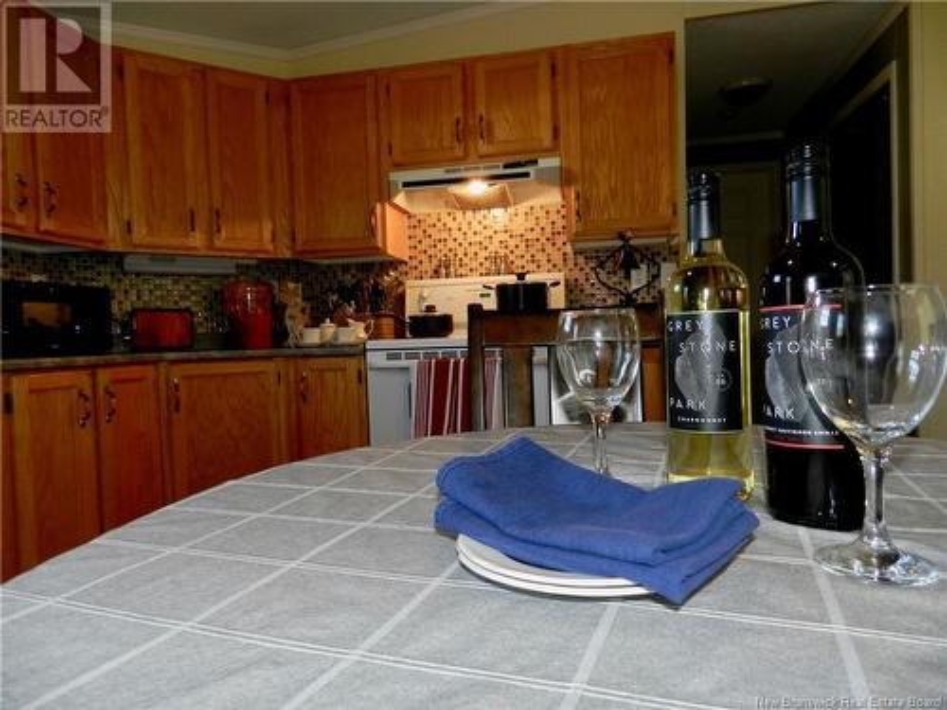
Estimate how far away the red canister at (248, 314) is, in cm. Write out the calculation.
Edges: (248, 279), (248, 349)
Real size ≈ 33.6 cm
Size in the image = 349 - 279 = 70 px
Focal length ≈ 630 px
Distance = focal length · real size / size in the image = 630 · 33.6 / 70 = 302.4 cm
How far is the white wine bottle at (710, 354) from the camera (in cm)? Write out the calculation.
Edges: (703, 169), (710, 477)
Real size ≈ 29.6 cm
Size in the image = √((710 - 703)² + (477 - 169)²) = 308 px
Distance = focal length · real size / size in the image = 630 · 29.6 / 308 = 60.5 cm
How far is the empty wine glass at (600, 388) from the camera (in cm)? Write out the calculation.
Edges: (602, 308), (602, 473)
Real size ≈ 17.9 cm
Size in the image = 473 - 308 = 165 px
Distance = focal length · real size / size in the image = 630 · 17.9 / 165 = 68.3 cm
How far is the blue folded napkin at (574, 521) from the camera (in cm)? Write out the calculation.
Edges: (437, 472), (752, 537)
Real size ≈ 23.7 cm
Size in the image = √((752 - 437)² + (537 - 472)²) = 322 px
Distance = focal length · real size / size in the image = 630 · 23.7 / 322 = 46.4 cm
